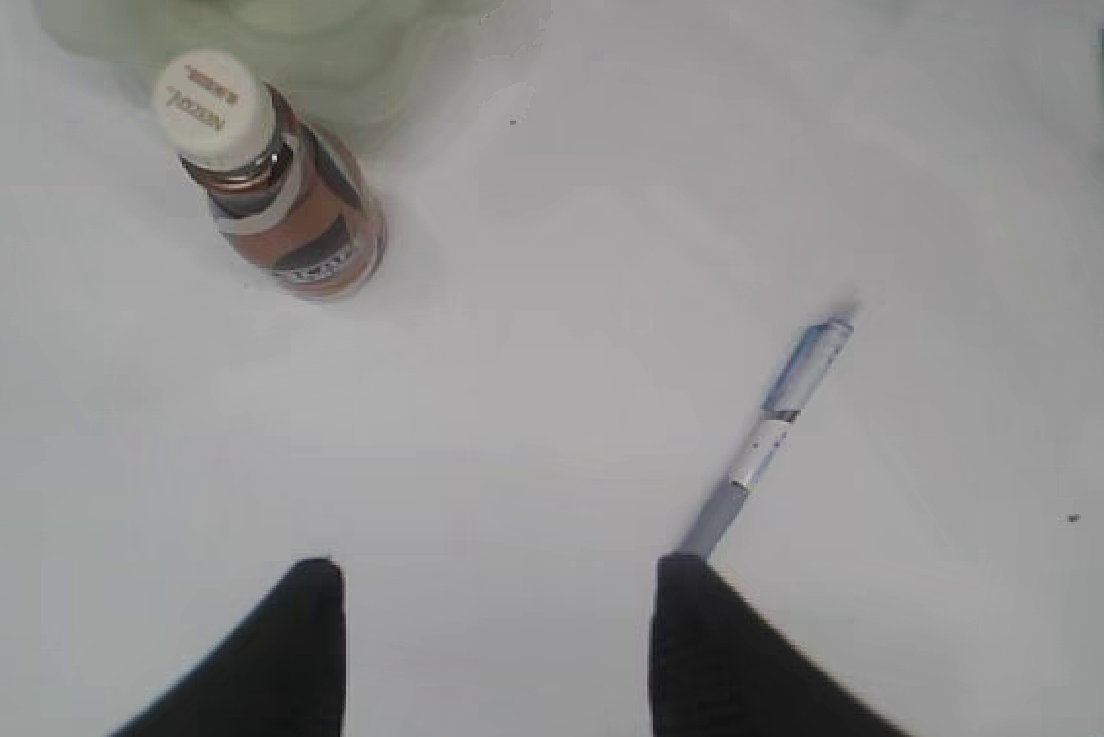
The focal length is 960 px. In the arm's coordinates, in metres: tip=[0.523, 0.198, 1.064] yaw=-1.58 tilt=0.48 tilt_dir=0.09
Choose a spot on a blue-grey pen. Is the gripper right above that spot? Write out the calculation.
Blue-grey pen: at (823, 341)
Where the gripper would land: (522, 522)
Gap right in the image ≈ 0.127 m
Gap up in the image ≈ 0.079 m
Image right, in the arm's axes = (cos(yaw), sin(yaw)) = (cos(-1.58), sin(-1.58)) = (-0.009, -1.000)
Image up, in the arm's axes = (-sin(yaw), cos(yaw)) = (1.000, -0.009)
Move = gap right × image right + gap up × image up = 0.127 × (-0.009, -1.000) + 0.079 × (1.000, -0.009) = (0.078, -0.128) m
Target = tip + move = (0.523, 0.198) + (0.078, -0.128) = (0.601, 0.070) m
Length of the move = √(0.078² + (-0.128)²) = 0.150 m
Lined up (within 0.02 m)? 0.150 ≥ 0.02, so no
